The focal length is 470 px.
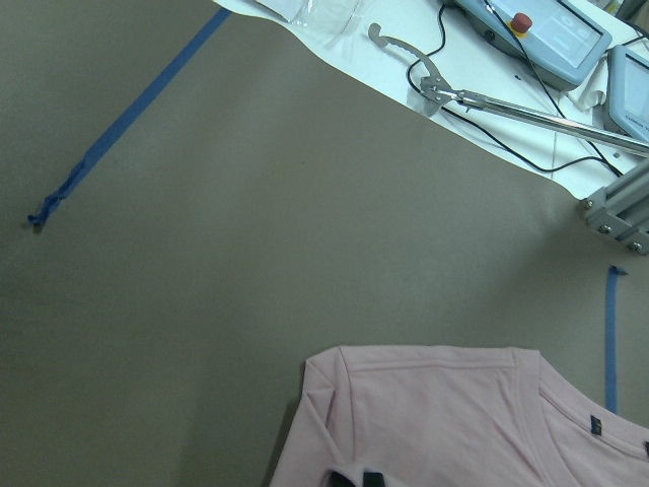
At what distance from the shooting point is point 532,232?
1.319 feet

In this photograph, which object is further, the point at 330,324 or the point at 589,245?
the point at 589,245

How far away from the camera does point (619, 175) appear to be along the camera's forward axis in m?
0.669

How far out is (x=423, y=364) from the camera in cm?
30.8

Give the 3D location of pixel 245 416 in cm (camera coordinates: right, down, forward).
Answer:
(-4.3, 9.3, 25.8)

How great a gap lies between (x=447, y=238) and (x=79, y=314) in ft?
0.848

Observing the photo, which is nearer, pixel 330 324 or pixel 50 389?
pixel 50 389

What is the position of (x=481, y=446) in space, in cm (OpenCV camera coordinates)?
(9.7, 12.5, 29.3)

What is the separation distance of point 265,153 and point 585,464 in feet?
1.006

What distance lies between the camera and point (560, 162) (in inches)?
25.29

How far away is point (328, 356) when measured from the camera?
28.9 centimetres

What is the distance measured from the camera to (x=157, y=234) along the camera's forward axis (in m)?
0.293

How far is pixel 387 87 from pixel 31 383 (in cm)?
51.4

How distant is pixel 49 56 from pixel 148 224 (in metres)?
0.151

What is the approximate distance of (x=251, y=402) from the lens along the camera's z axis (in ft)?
0.863

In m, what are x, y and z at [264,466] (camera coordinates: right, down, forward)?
(-0.032, 0.116, 0.249)

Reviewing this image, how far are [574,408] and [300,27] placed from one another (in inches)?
20.54

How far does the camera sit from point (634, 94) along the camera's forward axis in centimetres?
74.2

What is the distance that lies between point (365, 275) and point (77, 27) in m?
0.281

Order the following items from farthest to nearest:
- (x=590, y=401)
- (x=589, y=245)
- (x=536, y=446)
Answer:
(x=589, y=245), (x=590, y=401), (x=536, y=446)

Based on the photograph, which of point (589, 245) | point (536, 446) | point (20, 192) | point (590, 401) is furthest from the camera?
point (589, 245)

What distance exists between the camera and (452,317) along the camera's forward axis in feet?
1.097

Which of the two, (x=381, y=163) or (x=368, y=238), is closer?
(x=368, y=238)
